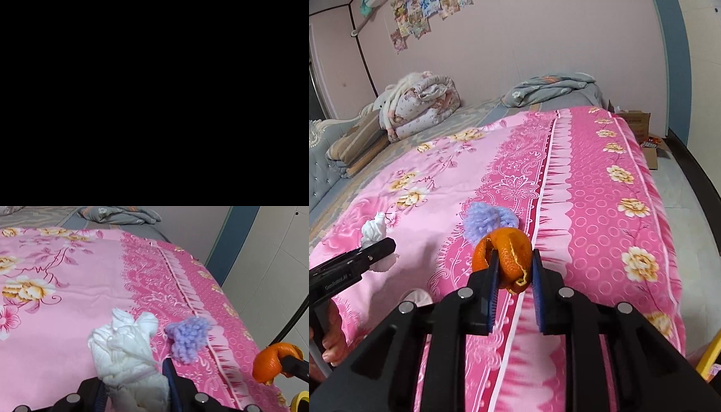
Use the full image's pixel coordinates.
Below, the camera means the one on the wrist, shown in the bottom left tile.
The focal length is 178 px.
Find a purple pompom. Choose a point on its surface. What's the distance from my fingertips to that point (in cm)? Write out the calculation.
Where the fingertips would meet: at (136, 367), depth ≈ 13.1 cm
Purple pompom: at (187, 340), depth ≈ 21.5 cm
Ahead = object depth - fingertip depth = 21.5 - 13.1 = 8.4 cm
Right of the fingertips ≈ 6.4 cm
Down from the fingertips ≈ -1.1 cm
Total distance = √(ahead² + right² + down²) = √(8.4² + 6.4² + (-1.1)²) = 10.6 cm
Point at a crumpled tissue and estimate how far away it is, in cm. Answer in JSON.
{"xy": [133, 370], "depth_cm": 9.1}
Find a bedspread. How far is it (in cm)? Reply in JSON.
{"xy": [27, 356], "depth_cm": 17.9}
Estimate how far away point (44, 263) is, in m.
0.33
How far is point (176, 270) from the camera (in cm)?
46.5
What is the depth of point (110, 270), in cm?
37.1
